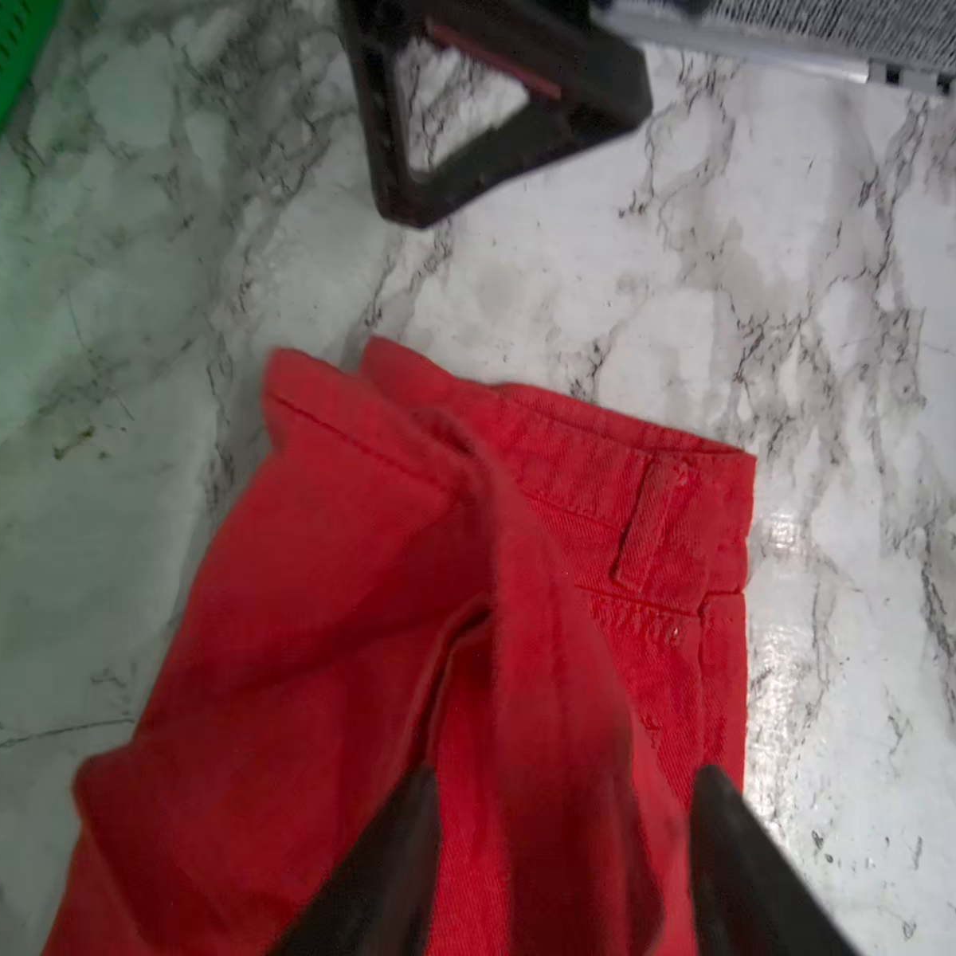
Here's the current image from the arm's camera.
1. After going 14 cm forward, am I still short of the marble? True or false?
true
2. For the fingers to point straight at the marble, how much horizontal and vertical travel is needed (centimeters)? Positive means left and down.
[-9.6, -5.8]
